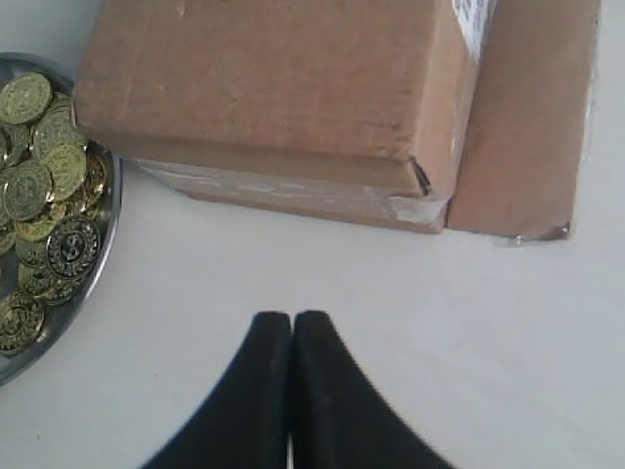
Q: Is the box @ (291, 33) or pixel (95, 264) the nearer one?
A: The box @ (291, 33).
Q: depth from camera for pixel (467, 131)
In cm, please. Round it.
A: 31 cm.
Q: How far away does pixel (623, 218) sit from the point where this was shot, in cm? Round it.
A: 28 cm.
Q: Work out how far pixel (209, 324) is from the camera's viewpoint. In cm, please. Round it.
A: 33 cm.
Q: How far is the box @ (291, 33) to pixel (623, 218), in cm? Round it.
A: 16 cm.
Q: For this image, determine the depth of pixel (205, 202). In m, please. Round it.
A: 0.34 m.
